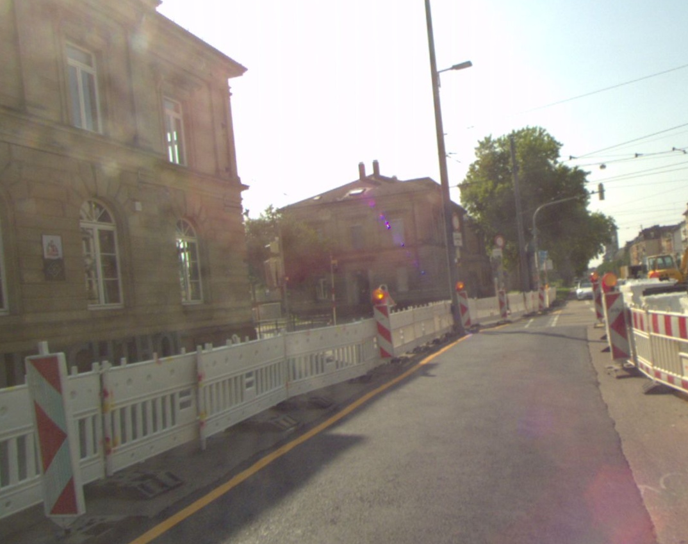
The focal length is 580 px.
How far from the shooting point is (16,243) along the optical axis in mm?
13351

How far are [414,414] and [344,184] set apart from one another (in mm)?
48141

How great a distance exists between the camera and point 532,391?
7416 mm

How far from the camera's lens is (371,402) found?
8302 mm

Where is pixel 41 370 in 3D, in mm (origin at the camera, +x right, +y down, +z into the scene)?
(-5858, 2002, 12844)

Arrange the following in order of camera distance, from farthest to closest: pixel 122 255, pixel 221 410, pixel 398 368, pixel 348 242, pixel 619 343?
1. pixel 348 242
2. pixel 122 255
3. pixel 398 368
4. pixel 619 343
5. pixel 221 410

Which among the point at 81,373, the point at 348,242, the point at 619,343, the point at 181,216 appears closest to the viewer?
the point at 619,343

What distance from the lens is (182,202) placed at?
19272mm

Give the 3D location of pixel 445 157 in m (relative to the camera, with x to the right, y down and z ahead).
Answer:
(3.42, -3.66, 18.48)

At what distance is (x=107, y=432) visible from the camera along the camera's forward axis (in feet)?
17.9

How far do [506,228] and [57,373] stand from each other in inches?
1896

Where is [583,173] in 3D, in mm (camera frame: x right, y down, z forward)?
(23702, -9579, 54003)

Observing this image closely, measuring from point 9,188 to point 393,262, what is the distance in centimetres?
3680

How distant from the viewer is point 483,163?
57.2 m

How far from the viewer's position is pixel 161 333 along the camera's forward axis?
16.9 m

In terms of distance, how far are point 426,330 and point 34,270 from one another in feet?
29.2

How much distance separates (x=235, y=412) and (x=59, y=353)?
8221mm

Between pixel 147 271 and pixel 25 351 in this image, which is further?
pixel 147 271

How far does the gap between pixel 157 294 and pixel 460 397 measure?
1104 centimetres

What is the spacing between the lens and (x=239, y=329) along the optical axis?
2105 cm

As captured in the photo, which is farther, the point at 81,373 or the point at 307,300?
the point at 307,300

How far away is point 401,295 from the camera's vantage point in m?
48.1
